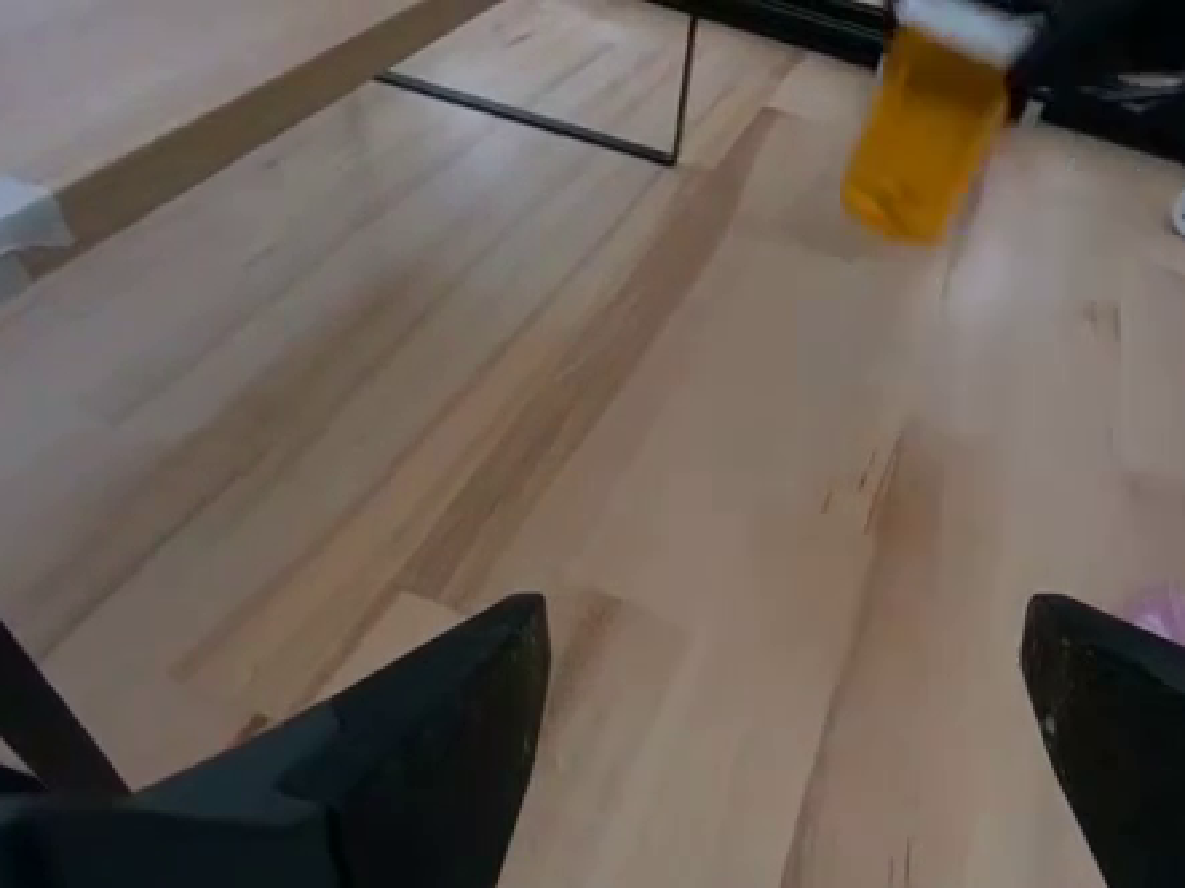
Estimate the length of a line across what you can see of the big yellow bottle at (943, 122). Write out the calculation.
Actual span: about 3.9 cm
Opposite edges: (877, 101), (994, 138)
Span in pixels = sqrt((994 - 877)^2 + (138 - 101)^2) = 123 px
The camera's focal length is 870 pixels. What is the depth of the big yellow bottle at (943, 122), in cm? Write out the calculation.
Distance from the camera = focal length * actual span / span in pixels = 870 * 3.9 / 123 = 27.6 cm
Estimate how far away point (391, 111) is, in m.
0.470
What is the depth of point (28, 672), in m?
0.153
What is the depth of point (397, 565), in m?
0.273
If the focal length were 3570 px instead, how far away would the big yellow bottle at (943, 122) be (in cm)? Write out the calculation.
Distance from the camera = focal length * actual span / span in pixels = 3570 * 3.9 / 123 = 113.2 cm
